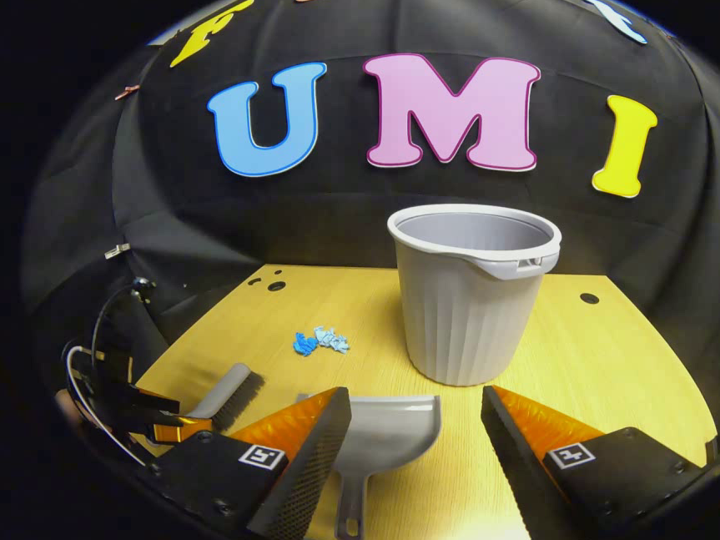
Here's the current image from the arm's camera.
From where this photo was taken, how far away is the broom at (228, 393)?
12.6 inches

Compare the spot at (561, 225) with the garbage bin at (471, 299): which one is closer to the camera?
The garbage bin at (471, 299)

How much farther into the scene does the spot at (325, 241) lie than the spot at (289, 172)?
4.6 inches

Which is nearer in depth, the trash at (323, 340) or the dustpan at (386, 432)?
The dustpan

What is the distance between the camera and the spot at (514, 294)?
8.9 inches

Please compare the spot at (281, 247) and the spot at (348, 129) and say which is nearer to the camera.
The spot at (348, 129)

